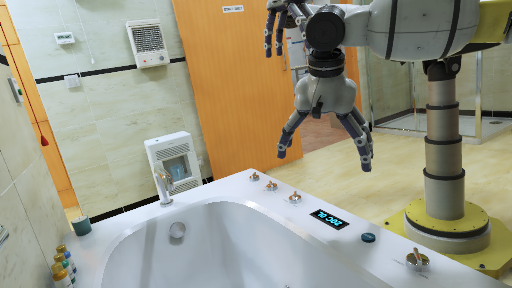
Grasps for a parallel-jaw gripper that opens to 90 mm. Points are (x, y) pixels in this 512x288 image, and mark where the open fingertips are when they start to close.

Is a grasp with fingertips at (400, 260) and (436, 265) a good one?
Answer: Yes

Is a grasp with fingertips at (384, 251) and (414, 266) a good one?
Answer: No

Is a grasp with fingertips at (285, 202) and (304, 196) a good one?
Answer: Yes

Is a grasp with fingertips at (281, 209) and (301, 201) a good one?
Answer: No

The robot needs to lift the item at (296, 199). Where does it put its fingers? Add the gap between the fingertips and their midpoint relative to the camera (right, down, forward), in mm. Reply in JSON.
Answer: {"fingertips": [[286, 201], [304, 198]], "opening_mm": 61, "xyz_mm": [136, 191, 995]}

